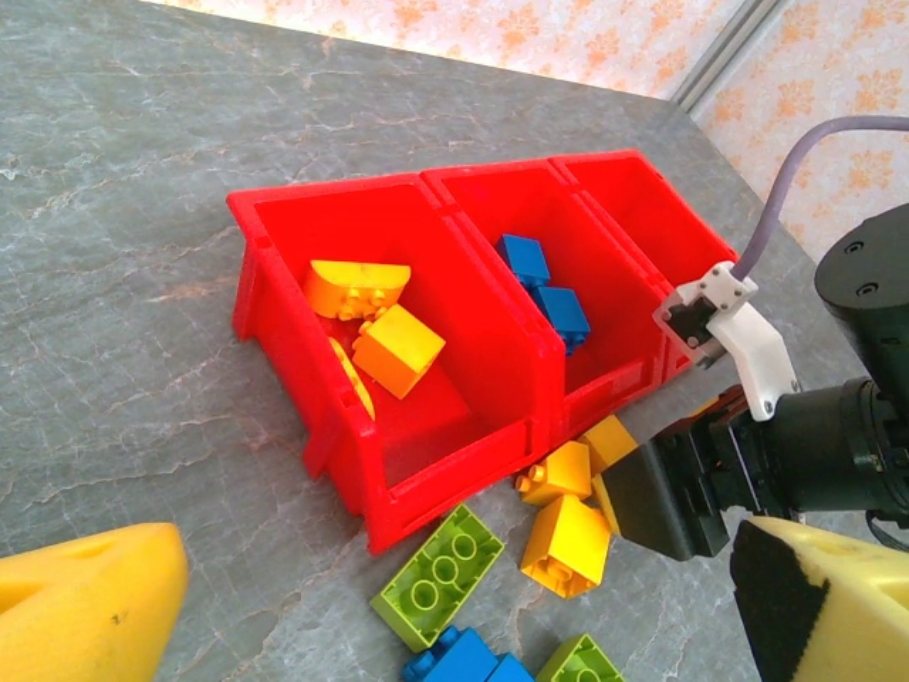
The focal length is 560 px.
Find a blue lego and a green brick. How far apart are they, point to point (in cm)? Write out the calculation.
Blue lego: at (521, 255), depth ~ 40.5 cm
Green brick: at (421, 600), depth ~ 25.9 cm
Gap across the image ~ 19.5 cm
Depth gap = 40.5 - 25.9 = 14.6 cm
Straight-line distance = sqrt(gap across the image**2 + depth gap**2) = sqrt(19.5**2 + 14.6**2) = 24.4 cm
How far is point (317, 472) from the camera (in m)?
0.280
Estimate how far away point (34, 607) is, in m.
0.065
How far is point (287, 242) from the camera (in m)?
0.309
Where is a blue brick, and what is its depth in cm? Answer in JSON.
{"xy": [459, 657], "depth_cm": 23.7}
